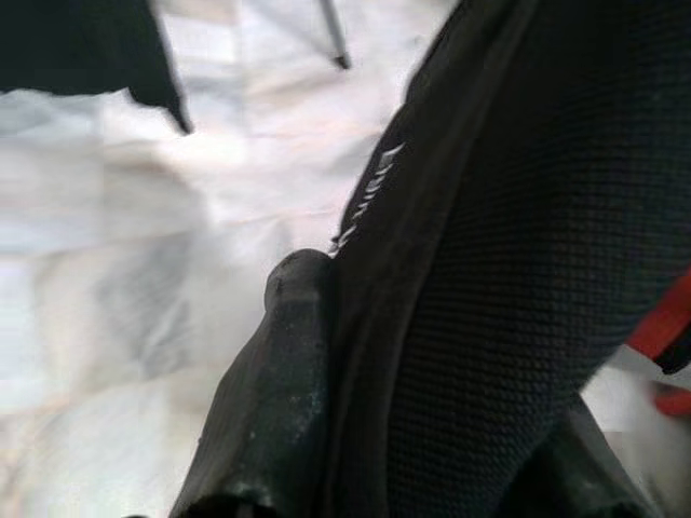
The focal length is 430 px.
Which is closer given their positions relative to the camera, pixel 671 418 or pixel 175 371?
pixel 175 371

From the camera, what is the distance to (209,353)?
71.7 centimetres

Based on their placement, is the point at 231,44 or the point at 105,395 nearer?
the point at 105,395

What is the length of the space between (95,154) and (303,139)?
394 mm

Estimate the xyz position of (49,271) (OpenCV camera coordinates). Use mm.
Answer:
(-501, 18, 733)

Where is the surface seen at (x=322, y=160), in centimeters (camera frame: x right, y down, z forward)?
(-4.4, -20.4, 88.3)

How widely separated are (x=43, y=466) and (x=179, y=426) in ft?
0.61

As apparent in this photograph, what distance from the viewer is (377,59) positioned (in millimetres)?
1008

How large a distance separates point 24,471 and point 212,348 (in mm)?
297

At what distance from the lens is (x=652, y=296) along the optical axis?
0.06 metres

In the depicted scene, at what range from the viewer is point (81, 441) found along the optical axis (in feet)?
2.08

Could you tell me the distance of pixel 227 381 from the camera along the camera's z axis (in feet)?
0.22

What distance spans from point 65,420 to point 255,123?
61.4 cm

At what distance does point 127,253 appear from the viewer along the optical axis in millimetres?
761

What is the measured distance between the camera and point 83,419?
2.111 feet

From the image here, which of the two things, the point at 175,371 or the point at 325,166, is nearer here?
the point at 175,371

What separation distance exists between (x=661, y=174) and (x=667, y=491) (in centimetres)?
102.7

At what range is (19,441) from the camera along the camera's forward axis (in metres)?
0.62

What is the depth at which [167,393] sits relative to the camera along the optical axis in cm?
67.9

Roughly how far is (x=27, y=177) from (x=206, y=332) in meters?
0.44

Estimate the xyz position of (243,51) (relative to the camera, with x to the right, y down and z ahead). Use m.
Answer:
(-0.217, -0.453, 0.933)
